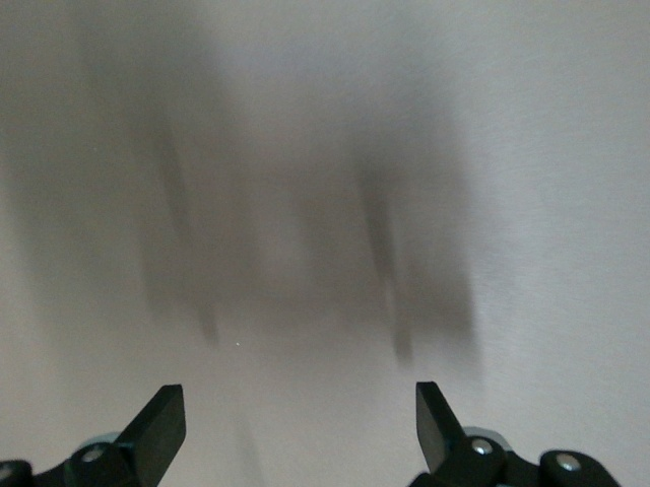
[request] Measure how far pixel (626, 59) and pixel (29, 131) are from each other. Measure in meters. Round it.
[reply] 0.26 meters
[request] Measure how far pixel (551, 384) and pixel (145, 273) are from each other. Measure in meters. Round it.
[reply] 0.19 meters
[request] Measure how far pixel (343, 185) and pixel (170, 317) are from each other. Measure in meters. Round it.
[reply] 0.11 meters
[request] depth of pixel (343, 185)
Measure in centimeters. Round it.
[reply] 17 centimeters
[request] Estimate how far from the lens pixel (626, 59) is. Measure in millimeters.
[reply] 141 millimeters
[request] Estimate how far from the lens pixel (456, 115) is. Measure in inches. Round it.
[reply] 6 inches
